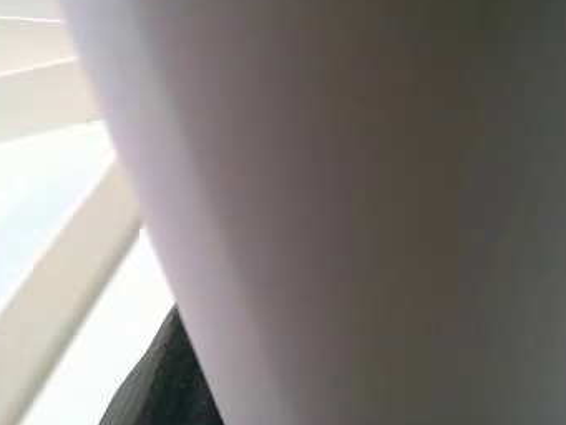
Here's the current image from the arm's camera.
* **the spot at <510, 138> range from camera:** 46 millimeters
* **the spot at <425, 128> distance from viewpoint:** 46 millimeters
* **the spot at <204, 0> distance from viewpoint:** 46 millimeters
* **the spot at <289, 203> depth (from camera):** 51 millimeters
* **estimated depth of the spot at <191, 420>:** 63 millimeters
